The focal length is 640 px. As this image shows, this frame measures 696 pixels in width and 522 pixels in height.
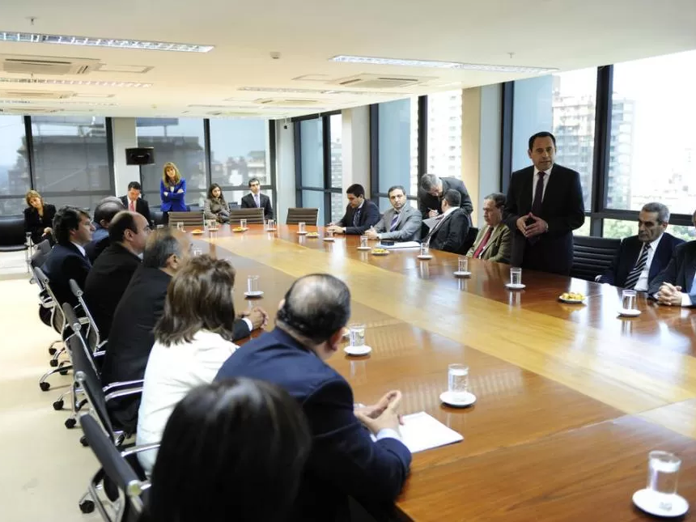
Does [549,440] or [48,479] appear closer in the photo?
[549,440]

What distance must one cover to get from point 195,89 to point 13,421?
5.61 meters

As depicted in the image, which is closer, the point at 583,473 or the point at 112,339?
the point at 583,473

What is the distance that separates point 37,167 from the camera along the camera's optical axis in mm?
13709

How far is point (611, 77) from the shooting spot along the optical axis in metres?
7.52

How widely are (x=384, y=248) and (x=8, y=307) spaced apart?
4826mm

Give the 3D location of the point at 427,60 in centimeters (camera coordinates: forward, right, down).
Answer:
(646, 81, -203)

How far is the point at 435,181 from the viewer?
23.3ft

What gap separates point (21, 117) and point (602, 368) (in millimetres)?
13889

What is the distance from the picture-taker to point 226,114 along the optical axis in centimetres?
1332

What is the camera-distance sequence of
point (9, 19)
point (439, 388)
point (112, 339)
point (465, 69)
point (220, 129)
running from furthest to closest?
point (220, 129) → point (465, 69) → point (9, 19) → point (112, 339) → point (439, 388)

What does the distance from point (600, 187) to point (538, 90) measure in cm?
176

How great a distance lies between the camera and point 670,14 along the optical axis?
458 centimetres

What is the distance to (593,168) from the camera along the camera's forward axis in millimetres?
7801

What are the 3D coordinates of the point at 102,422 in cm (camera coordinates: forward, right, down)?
(235, -91, 60)

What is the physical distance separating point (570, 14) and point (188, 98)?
6.70 meters

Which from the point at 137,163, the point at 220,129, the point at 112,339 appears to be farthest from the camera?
the point at 220,129

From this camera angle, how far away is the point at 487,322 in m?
3.18

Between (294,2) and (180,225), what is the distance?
5.01m

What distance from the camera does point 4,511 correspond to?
306cm

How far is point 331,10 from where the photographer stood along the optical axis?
4324 millimetres

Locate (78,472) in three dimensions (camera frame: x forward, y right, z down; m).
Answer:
(3.48, -1.48, 1.16)

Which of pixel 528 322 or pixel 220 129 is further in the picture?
pixel 220 129
